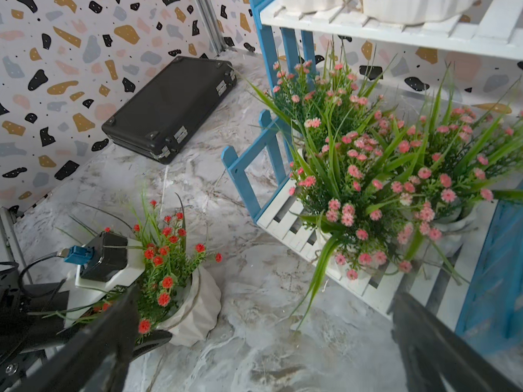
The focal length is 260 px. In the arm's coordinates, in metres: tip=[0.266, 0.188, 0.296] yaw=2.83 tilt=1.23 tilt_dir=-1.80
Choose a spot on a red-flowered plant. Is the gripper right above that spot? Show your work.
Red-flowered plant: pixel (165, 269)
Spot straight below the gripper: (325, 387)
Error right in the image: about -0.141 m
Error up in the image: about 0.079 m
Image right, in the arm's axes = (cos(yaw), sin(yaw)) = (cos(2.83), sin(2.83)) = (-0.952, 0.307)
Image up, in the arm's axes = (-sin(yaw), cos(yaw)) = (-0.307, -0.952)
Move = error right * image right + error up * image up = -0.141 * (-0.952, 0.307) + 0.079 * (-0.307, -0.952) = (0.110, -0.118) m
Goal = tip + move = (0.266, 0.188) + (0.110, -0.118) = (0.376, 0.070) m
Length of the move = sqrt(0.110^2 + (-0.118)^2) = 0.161 m
Lined up (within 0.02 m)? 0.161 >= 0.02, so no
